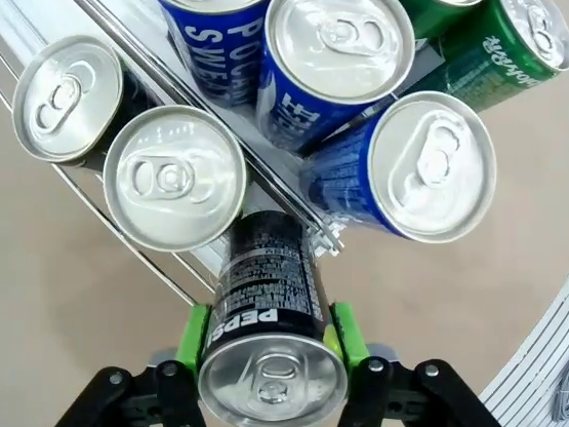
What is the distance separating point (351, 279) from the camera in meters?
0.265

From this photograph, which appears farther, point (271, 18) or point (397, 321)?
point (397, 321)

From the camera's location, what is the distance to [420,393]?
0.095m

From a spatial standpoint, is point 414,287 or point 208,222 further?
point 414,287

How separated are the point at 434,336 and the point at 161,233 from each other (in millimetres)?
244

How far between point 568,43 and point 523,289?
0.237 meters

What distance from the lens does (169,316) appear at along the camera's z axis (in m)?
0.251

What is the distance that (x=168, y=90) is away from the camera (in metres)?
0.240

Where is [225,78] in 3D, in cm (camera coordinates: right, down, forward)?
(-3.0, -6.8, 17.7)

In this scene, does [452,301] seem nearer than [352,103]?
No

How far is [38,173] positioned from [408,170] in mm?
255

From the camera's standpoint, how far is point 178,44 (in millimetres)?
156

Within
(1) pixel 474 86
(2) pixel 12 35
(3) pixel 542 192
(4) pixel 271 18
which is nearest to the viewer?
(4) pixel 271 18

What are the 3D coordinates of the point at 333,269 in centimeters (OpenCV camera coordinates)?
(3.6, 4.0, 26.3)

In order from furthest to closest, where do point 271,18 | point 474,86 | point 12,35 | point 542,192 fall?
point 542,192, point 12,35, point 474,86, point 271,18

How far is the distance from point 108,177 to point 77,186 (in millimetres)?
145

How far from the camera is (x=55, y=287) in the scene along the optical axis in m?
0.239

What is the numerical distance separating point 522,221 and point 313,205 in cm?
19.7

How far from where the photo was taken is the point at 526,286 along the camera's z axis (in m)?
0.287

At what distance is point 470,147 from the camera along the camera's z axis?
12.0 centimetres

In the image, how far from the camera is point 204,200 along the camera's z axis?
127 millimetres

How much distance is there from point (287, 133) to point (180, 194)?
0.260ft

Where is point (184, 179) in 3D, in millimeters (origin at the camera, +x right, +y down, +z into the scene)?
(-35, -12, 126)
